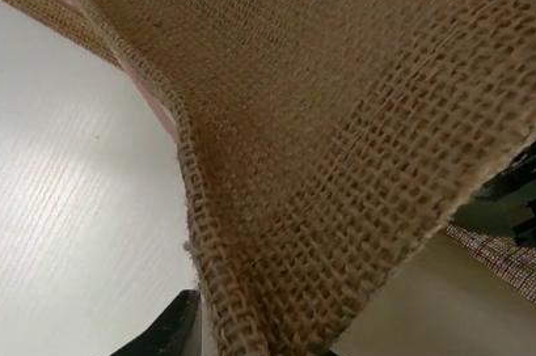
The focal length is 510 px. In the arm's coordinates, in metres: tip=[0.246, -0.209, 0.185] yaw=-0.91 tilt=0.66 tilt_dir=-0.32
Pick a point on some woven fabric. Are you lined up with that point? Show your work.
Woven fabric: pixel (349, 72)
Spot straight below the gripper: (54, 137)
Error right in the picture ~ 0.012 m
Error up in the picture ~ 0.069 m
Picture right, in the arm's axes = (cos(yaw), sin(yaw)) = (cos(-0.91), sin(-0.91)) = (0.614, -0.790)
Picture up, in the arm's axes = (-sin(yaw), cos(yaw)) = (0.790, 0.614)
Move = error right * picture right + error up * picture up = 0.012 * (0.614, -0.790) + 0.069 * (0.790, 0.614) = (0.062, 0.033) m
Goal = tip + move = (0.246, -0.209) + (0.062, 0.033) = (0.308, -0.176) m
Distance to move = sqrt(0.062**2 + 0.033**2) = 0.070 m
Lined up (within 0.02 m)? 0.070 >= 0.02, so no
